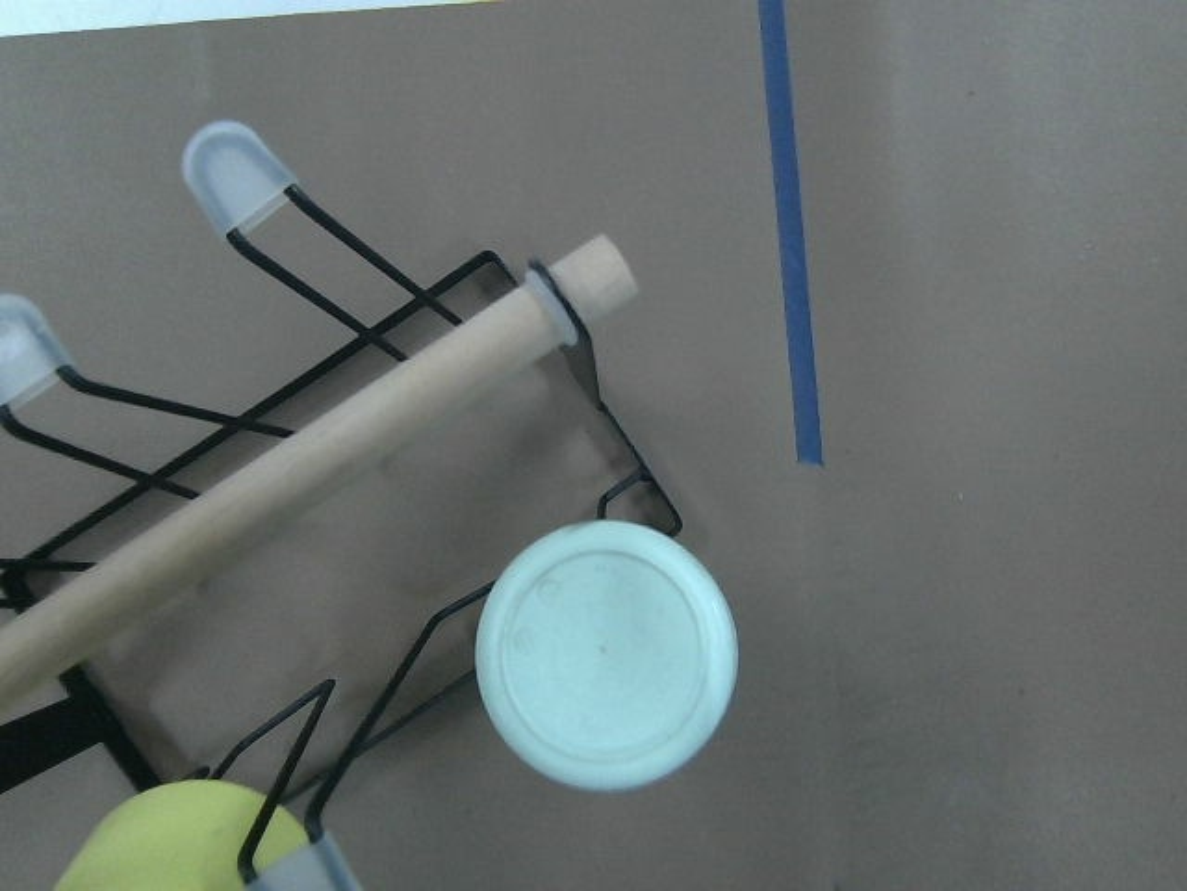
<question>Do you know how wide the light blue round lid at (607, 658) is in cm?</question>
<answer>5.6 centimeters</answer>
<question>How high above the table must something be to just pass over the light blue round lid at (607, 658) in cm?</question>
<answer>15.9 centimeters</answer>
